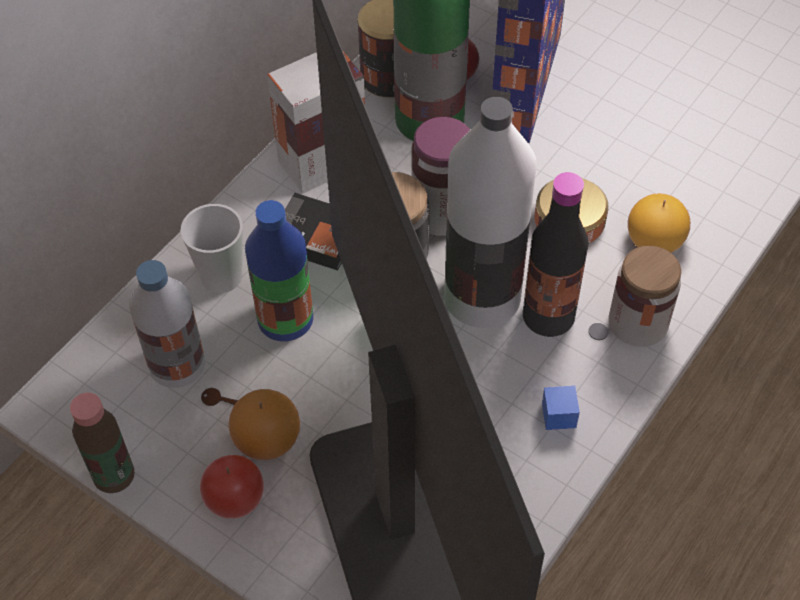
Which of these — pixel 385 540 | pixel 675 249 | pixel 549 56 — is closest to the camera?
pixel 385 540

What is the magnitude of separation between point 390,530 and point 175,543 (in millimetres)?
221

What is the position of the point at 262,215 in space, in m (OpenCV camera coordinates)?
(-0.139, -0.085, 1.321)

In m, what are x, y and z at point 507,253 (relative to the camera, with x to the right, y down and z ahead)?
(0.112, -0.049, 1.364)

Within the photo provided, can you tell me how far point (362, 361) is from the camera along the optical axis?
1.45m

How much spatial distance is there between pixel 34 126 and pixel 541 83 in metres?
0.70

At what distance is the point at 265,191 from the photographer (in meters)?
1.59

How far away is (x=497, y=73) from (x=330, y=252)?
0.29m

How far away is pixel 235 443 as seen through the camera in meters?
1.35

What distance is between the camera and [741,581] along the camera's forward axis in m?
2.02

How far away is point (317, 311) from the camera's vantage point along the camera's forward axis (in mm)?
1487

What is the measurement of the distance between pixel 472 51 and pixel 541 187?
0.20m

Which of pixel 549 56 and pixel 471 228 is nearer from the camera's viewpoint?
pixel 471 228

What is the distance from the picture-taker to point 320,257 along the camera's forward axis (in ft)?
4.95

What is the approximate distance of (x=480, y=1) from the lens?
1776mm

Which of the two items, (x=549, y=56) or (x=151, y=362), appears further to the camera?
(x=549, y=56)

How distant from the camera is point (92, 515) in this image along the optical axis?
2.10 m
